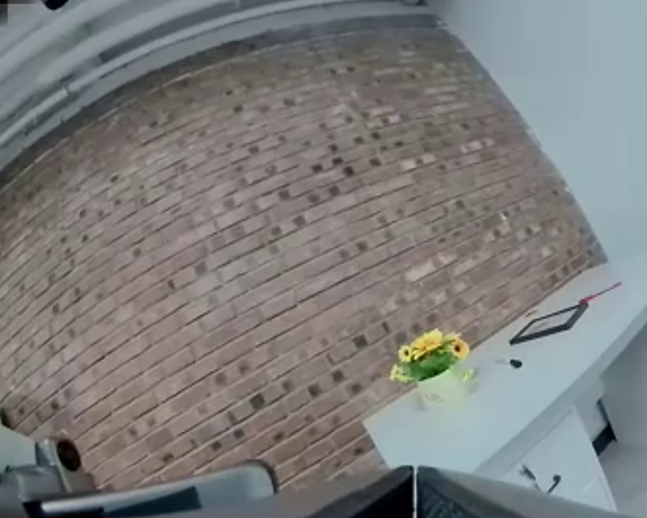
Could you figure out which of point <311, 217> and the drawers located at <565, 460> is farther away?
point <311, 217>

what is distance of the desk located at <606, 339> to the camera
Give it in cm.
about 36.8 cm

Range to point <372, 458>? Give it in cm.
about 81.2 cm

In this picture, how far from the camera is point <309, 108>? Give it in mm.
about 1282 mm

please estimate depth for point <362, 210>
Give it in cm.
about 111.4 cm

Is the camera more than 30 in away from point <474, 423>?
no

